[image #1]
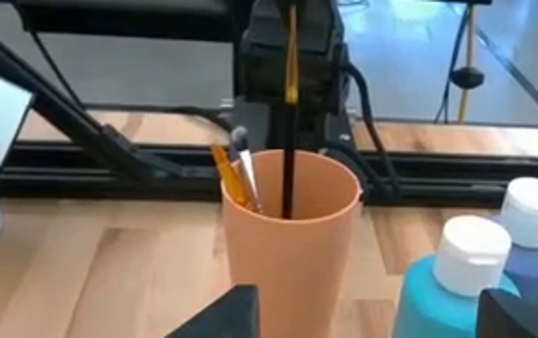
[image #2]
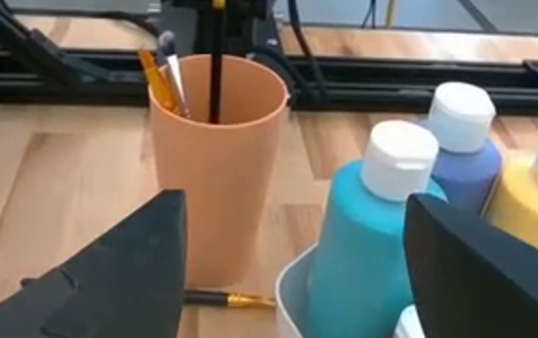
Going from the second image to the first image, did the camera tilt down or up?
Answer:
up
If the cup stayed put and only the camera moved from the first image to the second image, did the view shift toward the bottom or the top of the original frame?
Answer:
the bottom
